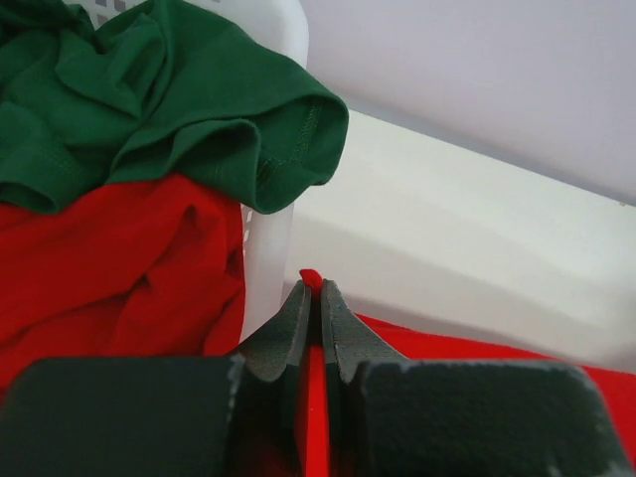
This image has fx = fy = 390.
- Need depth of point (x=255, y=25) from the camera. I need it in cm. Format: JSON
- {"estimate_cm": 21.4}
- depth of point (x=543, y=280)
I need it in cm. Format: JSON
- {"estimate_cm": 38.0}
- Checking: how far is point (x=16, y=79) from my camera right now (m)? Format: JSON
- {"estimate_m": 0.188}
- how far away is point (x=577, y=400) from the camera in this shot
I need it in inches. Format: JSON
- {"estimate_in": 1.2}
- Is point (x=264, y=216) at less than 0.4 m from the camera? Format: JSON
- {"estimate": true}
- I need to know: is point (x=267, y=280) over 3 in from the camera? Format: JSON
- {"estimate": true}
